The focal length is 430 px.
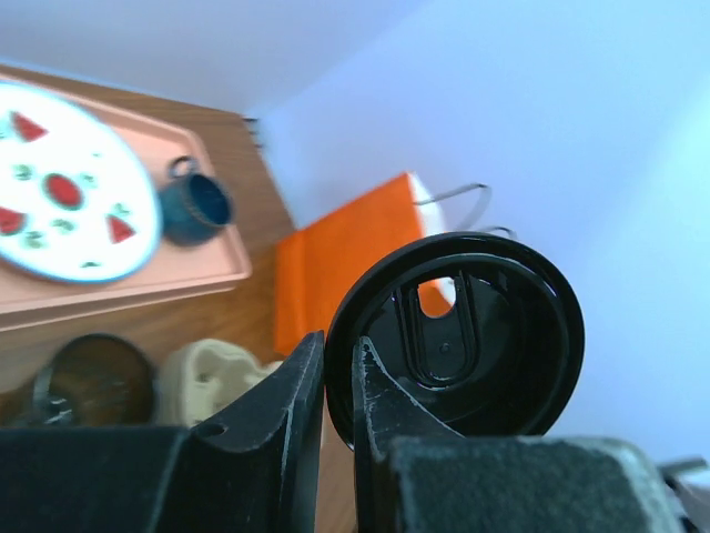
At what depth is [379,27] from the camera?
0.77m

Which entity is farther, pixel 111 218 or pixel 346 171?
pixel 346 171

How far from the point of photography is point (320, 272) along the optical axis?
663mm

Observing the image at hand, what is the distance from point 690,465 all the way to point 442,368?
62.3 centimetres

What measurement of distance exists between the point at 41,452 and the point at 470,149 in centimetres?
81.7

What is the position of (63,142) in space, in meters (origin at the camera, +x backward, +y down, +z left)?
(-0.436, -0.130, 0.305)

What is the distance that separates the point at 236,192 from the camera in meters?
0.72

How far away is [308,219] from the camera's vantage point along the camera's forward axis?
91.4cm

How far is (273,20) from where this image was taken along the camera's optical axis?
604 mm

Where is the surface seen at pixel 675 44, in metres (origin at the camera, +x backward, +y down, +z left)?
(-0.654, -0.344, -0.478)

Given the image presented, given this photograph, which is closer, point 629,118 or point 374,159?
point 629,118

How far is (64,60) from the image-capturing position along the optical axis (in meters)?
0.48

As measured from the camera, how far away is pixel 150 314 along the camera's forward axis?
1.568 feet

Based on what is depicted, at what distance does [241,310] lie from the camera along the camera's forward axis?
0.61 metres

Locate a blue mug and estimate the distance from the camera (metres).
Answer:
[196,205], 0.529 metres

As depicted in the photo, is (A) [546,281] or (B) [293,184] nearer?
(A) [546,281]

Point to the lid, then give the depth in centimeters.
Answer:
[489,333], 15.4 centimeters

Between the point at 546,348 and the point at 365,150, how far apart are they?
74.9cm

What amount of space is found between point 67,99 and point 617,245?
2.697 feet
